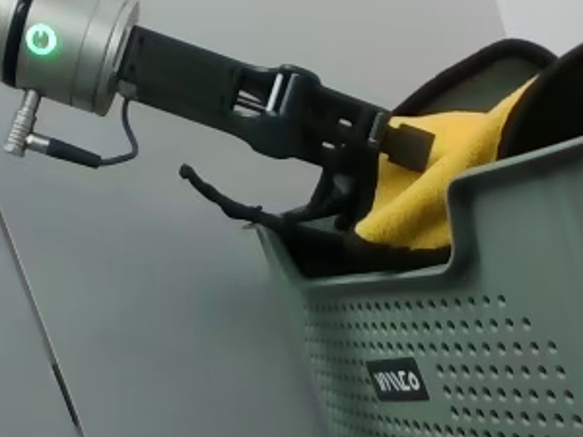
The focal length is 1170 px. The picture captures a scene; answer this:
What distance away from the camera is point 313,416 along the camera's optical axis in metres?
0.81

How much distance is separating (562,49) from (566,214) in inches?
16.82

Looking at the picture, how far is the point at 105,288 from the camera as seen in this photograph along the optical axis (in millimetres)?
756

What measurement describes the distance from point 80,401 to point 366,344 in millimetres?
234

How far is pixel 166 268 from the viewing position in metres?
0.77

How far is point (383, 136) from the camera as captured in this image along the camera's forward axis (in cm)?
57.3

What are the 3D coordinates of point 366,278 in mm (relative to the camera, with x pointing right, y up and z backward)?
(35, -29, -556)

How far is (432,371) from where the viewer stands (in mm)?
541

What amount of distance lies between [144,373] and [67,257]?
9.2 centimetres

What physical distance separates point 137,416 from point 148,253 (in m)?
0.11

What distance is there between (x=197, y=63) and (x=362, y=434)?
22.8 cm

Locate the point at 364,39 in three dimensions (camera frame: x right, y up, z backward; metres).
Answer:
(0.051, 0.126, -0.842)

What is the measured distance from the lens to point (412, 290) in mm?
530

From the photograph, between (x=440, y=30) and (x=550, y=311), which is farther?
(x=440, y=30)

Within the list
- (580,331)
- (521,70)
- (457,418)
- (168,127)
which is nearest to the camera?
(580,331)

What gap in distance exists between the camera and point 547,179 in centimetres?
43.0

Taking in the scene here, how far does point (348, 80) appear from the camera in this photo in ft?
2.74

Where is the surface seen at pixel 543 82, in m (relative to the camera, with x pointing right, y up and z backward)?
(0.093, 0.050, -0.446)

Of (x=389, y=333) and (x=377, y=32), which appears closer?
(x=389, y=333)

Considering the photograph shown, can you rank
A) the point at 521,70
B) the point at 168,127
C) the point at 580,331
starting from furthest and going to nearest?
the point at 168,127
the point at 521,70
the point at 580,331

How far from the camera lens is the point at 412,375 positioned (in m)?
0.56

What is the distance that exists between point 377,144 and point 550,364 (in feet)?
0.52

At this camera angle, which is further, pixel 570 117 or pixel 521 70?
pixel 521 70
